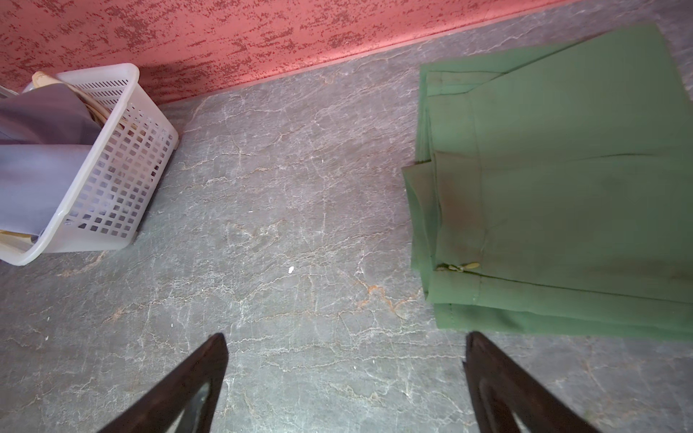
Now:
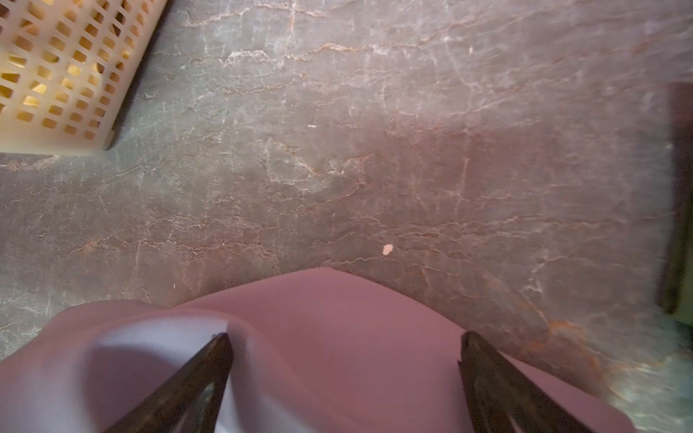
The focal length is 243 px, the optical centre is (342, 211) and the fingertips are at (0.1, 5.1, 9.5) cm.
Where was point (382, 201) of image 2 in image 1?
[287, 244]
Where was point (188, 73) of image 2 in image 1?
[183, 195]
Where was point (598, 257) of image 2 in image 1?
[385, 248]
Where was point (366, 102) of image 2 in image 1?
[277, 194]
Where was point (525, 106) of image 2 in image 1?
[347, 183]
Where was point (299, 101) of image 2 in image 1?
[243, 199]
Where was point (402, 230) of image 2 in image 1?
[297, 257]
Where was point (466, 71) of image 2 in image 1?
[321, 171]
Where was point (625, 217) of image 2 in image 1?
[393, 226]
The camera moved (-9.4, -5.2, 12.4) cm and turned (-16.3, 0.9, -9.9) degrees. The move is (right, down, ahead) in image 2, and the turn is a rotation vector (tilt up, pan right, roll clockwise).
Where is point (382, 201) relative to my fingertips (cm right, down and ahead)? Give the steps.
Match in image 1: (287, 244)
Lens distortion: small
With the camera's turn undone = (287, 244) rotated by (16.3, -0.9, 9.9) degrees = (284, 164)
Shift in x = 284 - 382 = -98 px
Pixels from centre = 284 - 342 = -58 px
Depth = (focal length * move right - pixels from centre * move ahead) / shift = (243 * (-9.4) - (-58) * 12.4) / (-98) = (-2284.2 - (-719.2)) / (-98) = -1565 / (-98) = 16.0 cm
Right of the camera = (x - centre x) * depth / focal length = (382 - 342) * 16.0 / 243 = 2.6 cm
Down from the camera = (y - centre y) * depth / focal length = (201 - 211) * 16.0 / 243 = -0.7 cm
From the fingertips = (right, down, depth) - fingertips = (2.6, -0.7, 16.0) - (0.1, 5.1, 9.5) = (2.5, -5.8, 6.5) cm
Between the fingers? no
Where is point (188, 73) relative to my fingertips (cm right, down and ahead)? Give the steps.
Match in image 1: (183, 195)
Lens distortion: small, but non-square pixels can throw off triangulation
Depth ≈ 21.9 cm
Right of the camera ≈ -13.9 cm
Down from the camera ≈ -11.6 cm
From the fingertips = (right, down, depth) - fingertips = (-13.9, -11.6, 21.9) - (0.1, 5.1, 9.5) = (-14.0, -16.7, 12.4) cm
Between the fingers? no
